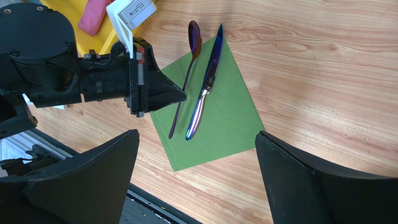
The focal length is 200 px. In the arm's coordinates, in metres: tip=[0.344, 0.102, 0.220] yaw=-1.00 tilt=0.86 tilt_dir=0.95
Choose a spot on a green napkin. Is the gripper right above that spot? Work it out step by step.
Green napkin: at (224, 121)
Going straight down, the gripper lands at: (246, 109)
Offset right in the image ≈ -0.038 m
Offset up in the image ≈ -0.022 m
Image right, in the arm's axes = (cos(yaw), sin(yaw)) = (cos(-1.00), sin(-1.00)) = (0.540, -0.841)
Image up, in the arm's axes = (-sin(yaw), cos(yaw)) = (0.841, 0.540)
Move = offset right · image right + offset up · image up = -0.038 · (0.540, -0.841) + (-0.022) · (0.841, 0.540) = (-0.039, 0.020) m
Goal = tip + move = (0.344, 0.102) + (-0.039, 0.020) = (0.305, 0.122) m
Distance to move = √((-0.039)² + 0.020²) = 0.044 m
Lined up (within 0.02 m)? 0.044 ≥ 0.02, so no
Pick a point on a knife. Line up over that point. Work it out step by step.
Knife: at (207, 79)
Going straight down, the gripper lands at: (246, 109)
Offset right in the image ≈ -0.067 m
Offset up in the image ≈ 0.053 m
Image right, in the arm's axes = (cos(yaw), sin(yaw)) = (cos(-1.00), sin(-1.00)) = (0.540, -0.841)
Image up, in the arm's axes = (-sin(yaw), cos(yaw)) = (0.841, 0.540)
Move = offset right · image right + offset up · image up = -0.067 · (0.540, -0.841) + 0.053 · (0.841, 0.540) = (0.008, 0.085) m
Goal = tip + move = (0.344, 0.102) + (0.008, 0.085) = (0.352, 0.187) m
Distance to move = √(0.008² + 0.085²) = 0.085 m
Lined up before the move (within 0.02 m)? 0.085 ≥ 0.02, so no
